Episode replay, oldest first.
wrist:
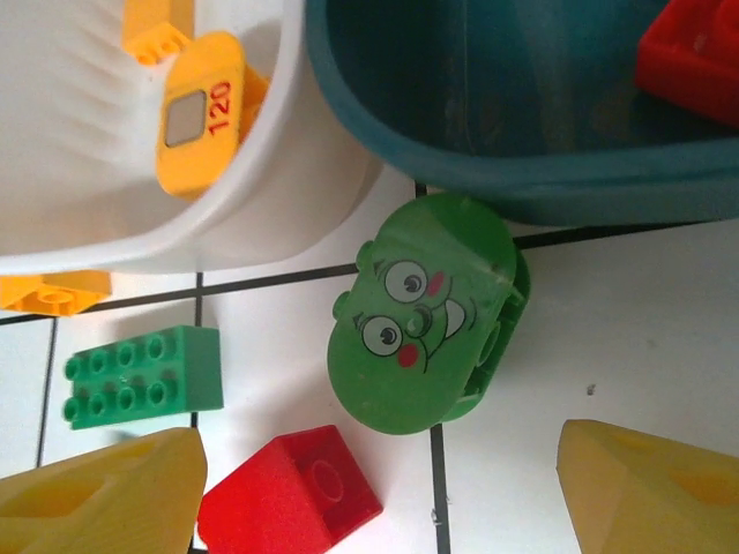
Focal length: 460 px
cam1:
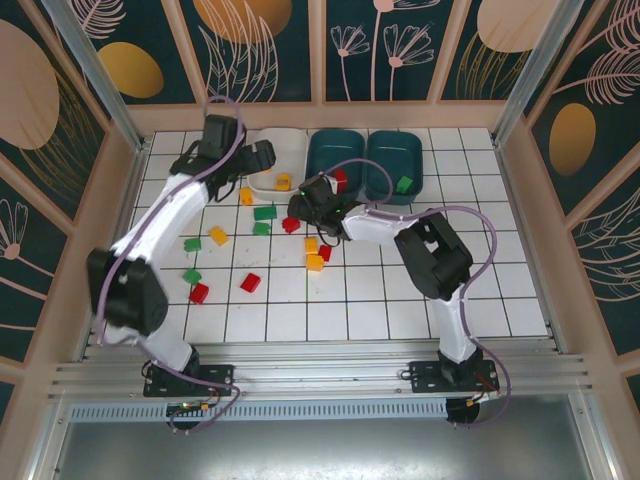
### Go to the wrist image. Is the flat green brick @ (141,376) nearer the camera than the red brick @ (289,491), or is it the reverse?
the red brick

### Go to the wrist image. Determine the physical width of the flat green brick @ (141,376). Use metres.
0.031m

